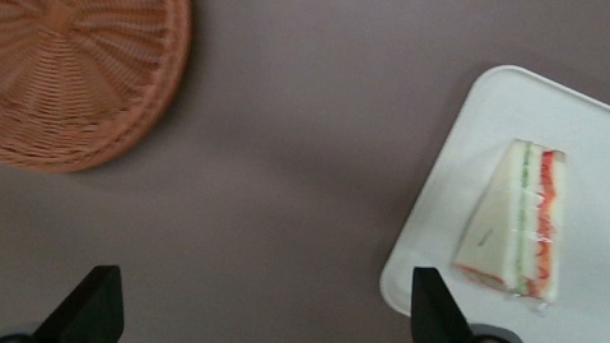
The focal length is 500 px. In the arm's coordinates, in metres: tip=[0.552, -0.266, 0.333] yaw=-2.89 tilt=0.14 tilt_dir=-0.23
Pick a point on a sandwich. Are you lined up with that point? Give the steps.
Sandwich: at (515, 222)
Going straight down, the gripper lands at: (334, 133)
Gap right in the picture ≈ 0.153 m
Gap up in the picture ≈ -0.062 m
Picture right, in the arm's axes = (cos(yaw), sin(yaw)) = (cos(-2.89), sin(-2.89)) = (-0.969, -0.249)
Picture up, in the arm's axes = (-sin(yaw), cos(yaw)) = (0.249, -0.969)
Move = gap right × picture right + gap up × picture up = 0.153 × (-0.969, -0.249) + (-0.062) × (0.249, -0.969) = (-0.164, 0.022) m
Target = tip + move = (0.552, -0.266) + (-0.164, 0.022) = (0.388, -0.244) m
Distance to move = √((-0.164)² + 0.022²) = 0.165 m
Lined up (within 0.02 m)? 0.165 ≥ 0.02, so no
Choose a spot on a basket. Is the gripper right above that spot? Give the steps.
Basket: at (43, 8)
Going straight down, the gripper lands at: (334, 133)
Gap right in the picture ≈ -0.289 m
Gap up in the picture ≈ 0.128 m
Picture right, in the arm's axes = (cos(yaw), sin(yaw)) = (cos(-2.89), sin(-2.89)) = (-0.969, -0.249)
Picture up, in the arm's axes = (-sin(yaw), cos(yaw)) = (0.249, -0.969)
Move = gap right × picture right + gap up × picture up = -0.289 × (-0.969, -0.249) + 0.128 × (0.249, -0.969) = (0.312, -0.052) m
Target = tip + move = (0.552, -0.266) + (0.312, -0.052) = (0.864, -0.318) m
Distance to move = √(0.312² + (-0.052)²) = 0.316 m
Lined up (within 0.02 m)? 0.316 ≥ 0.02, so no
